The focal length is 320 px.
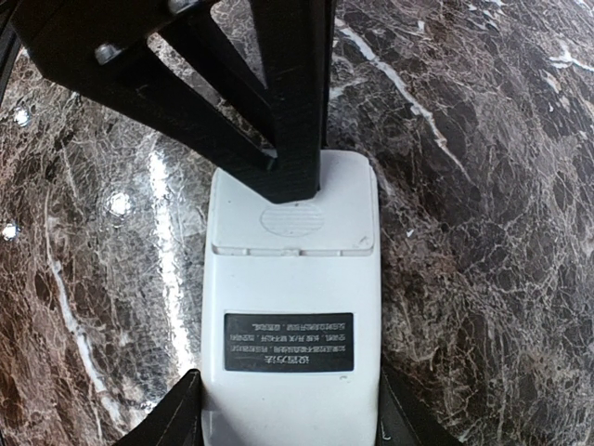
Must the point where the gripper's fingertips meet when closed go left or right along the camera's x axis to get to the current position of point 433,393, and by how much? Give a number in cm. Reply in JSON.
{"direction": "right", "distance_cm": 5.1}

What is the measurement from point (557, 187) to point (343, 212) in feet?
0.355

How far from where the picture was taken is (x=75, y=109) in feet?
0.431

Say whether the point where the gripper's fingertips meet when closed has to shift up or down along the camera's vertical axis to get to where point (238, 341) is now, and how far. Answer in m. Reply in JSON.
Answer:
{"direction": "up", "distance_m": 0.019}

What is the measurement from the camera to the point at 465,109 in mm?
120

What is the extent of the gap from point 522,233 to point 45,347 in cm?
20.7

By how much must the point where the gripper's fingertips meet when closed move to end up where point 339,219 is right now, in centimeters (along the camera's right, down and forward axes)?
(1.5, -5.3, 0.1)

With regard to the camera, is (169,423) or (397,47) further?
(397,47)

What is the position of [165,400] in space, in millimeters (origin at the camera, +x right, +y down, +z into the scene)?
(-33, 47, 71)

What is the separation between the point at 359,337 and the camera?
8.4 cm

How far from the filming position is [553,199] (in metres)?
0.108

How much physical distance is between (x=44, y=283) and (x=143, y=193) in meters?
0.063

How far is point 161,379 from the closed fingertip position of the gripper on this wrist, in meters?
0.047

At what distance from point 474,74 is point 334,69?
0.231 ft

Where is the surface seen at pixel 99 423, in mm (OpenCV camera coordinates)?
(-76, 80, 95)

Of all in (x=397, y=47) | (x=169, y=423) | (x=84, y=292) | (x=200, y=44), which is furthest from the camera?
(x=397, y=47)

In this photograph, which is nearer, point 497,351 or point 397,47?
point 497,351

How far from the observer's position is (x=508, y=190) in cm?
11.0

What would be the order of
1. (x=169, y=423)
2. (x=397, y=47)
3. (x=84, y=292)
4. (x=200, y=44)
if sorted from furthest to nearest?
(x=397, y=47), (x=84, y=292), (x=200, y=44), (x=169, y=423)

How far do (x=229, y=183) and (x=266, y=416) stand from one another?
0.072 m

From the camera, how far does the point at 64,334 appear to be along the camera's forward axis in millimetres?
104

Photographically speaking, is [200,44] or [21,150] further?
[21,150]

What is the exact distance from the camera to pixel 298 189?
9.0cm

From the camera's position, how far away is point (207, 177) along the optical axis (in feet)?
0.384

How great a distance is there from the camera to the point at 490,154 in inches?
4.50

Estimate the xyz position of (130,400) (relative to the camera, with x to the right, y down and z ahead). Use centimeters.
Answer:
(-6.0, 6.7, 9.8)

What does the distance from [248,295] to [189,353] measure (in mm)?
36
